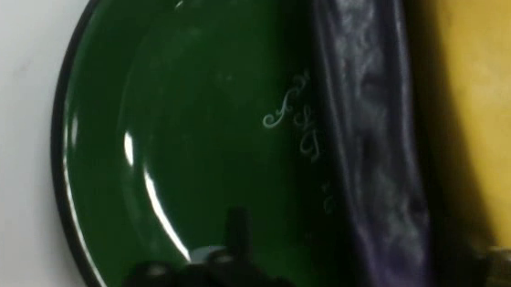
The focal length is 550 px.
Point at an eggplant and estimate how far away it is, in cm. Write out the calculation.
Location: (363, 67)
Endpoints: (323, 120), (413, 108)
Apparent span = √((413 − 323)² + (120 − 108)²) = 91 px
Actual span ≈ 3.5 cm
Distance from the camera = focal length × actual span ÷ apparent span = 550 × 3.5 ÷ 91 = 21.2 cm
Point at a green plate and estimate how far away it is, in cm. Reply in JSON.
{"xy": [184, 117], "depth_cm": 24.0}
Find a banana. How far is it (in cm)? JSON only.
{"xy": [478, 101], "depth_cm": 19.6}
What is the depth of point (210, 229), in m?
0.23
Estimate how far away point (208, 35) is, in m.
0.25
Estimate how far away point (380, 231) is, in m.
0.21
